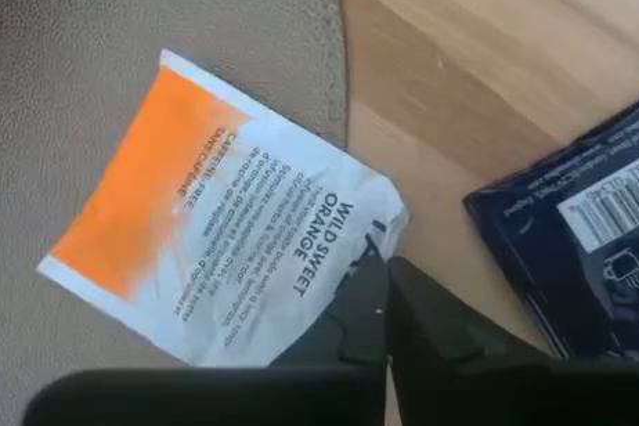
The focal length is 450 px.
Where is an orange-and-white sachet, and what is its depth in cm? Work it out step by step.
Position in the image: (205, 210)
Endpoints: (162, 349), (293, 125)
Size in the image = sqrt((293 - 162)^2 + (349 - 125)^2) = 259 px
Real size: about 6.9 cm
Depth = focal length * real size / size in the image = 450 * 6.9 / 259 = 12.0 cm
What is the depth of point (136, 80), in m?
0.123
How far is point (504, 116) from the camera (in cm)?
10.6
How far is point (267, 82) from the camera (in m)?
0.116
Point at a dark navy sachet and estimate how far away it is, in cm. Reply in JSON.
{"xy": [638, 224], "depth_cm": 9.6}
